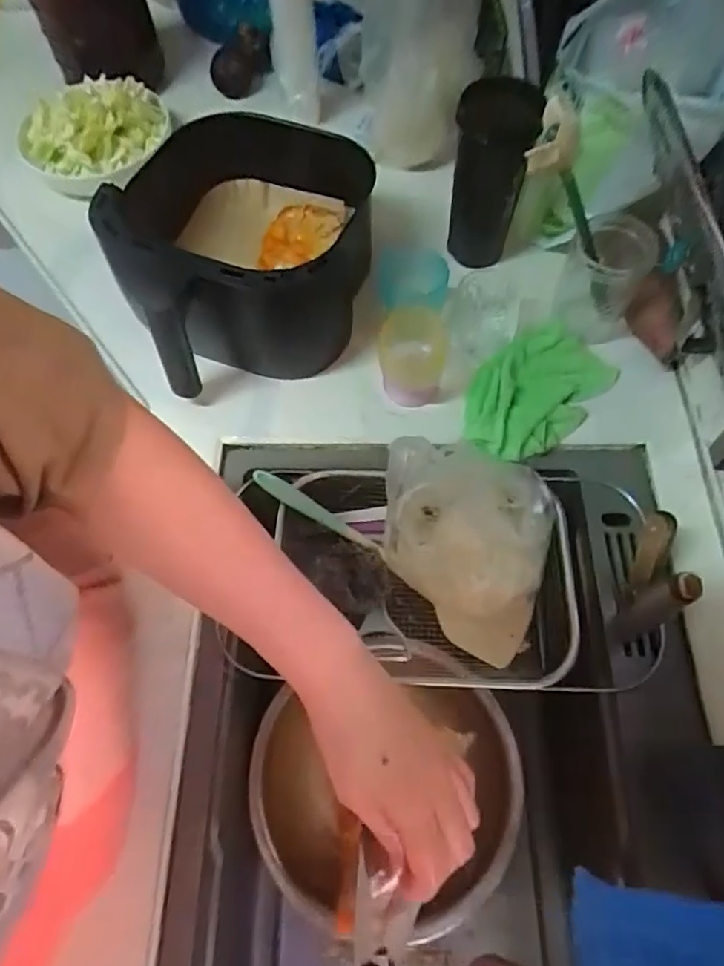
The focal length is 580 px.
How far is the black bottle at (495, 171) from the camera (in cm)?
62.9
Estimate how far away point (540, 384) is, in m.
0.60
